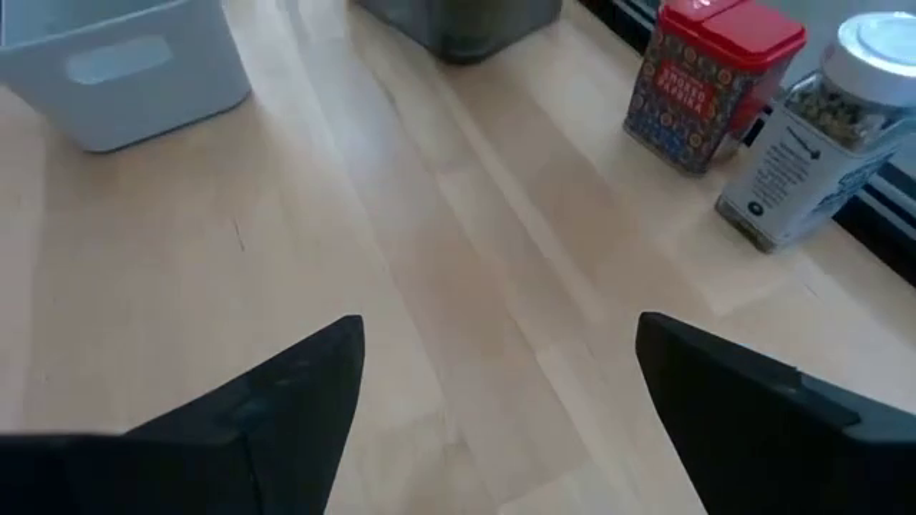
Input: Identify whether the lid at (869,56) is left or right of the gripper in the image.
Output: Confirmed: right.
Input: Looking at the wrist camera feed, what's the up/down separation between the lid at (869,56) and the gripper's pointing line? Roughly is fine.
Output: Go 0.07 metres up.
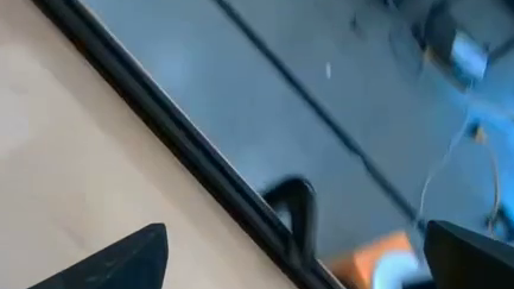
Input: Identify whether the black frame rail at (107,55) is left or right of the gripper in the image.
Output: Confirmed: left.
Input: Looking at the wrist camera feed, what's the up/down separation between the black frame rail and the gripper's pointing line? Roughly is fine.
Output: Go 0.04 metres up.
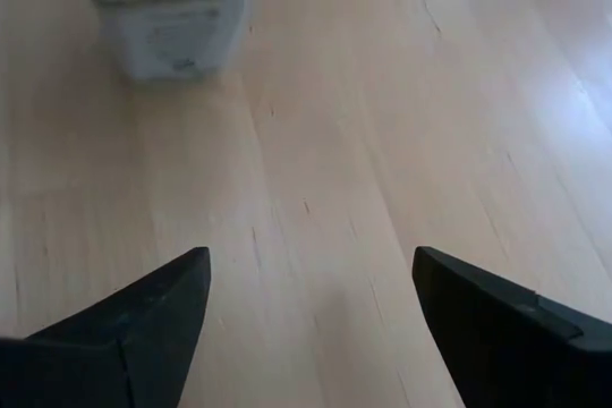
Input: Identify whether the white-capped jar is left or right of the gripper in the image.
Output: Confirmed: left.
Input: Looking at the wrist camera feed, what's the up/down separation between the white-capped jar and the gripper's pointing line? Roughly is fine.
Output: Go 0.07 metres up.
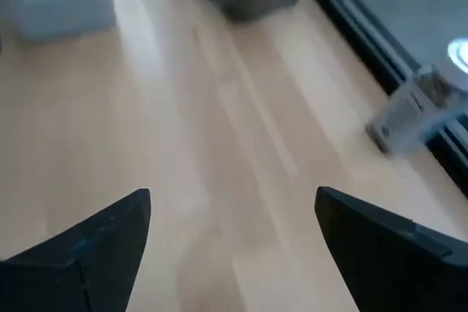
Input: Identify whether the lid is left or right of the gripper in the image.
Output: Confirmed: right.
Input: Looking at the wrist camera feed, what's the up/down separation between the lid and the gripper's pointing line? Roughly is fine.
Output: Go 0.04 metres up.
